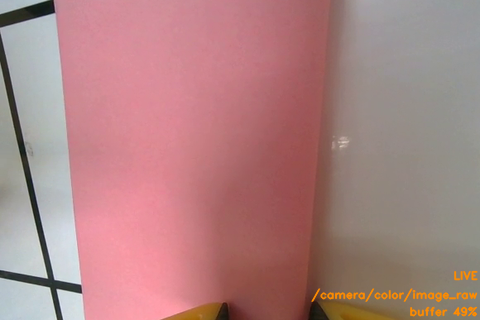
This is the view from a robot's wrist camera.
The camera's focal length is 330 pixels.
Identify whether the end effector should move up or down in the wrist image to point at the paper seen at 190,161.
up
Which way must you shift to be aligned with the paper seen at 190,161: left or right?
left
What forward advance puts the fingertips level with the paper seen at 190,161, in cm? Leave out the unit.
2.1
